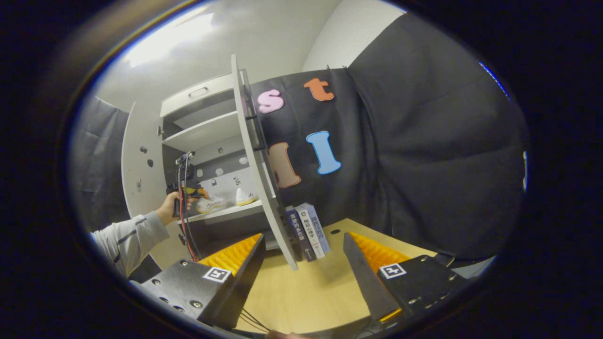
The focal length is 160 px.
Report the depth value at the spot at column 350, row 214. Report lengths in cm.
The range from the camera to the spot at column 350, row 214 is 97.7 cm.

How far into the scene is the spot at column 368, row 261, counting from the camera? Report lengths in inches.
The distance from the camera to the spot at column 368, row 261 is 3.4 in.

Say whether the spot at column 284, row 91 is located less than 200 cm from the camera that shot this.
yes

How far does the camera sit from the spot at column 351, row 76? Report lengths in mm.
The depth of the spot at column 351, row 76 is 988 mm.

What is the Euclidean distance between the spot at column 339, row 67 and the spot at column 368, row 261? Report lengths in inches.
The direct distance between the spot at column 339, row 67 and the spot at column 368, row 261 works out to 66.7 in.

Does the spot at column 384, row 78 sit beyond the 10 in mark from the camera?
yes

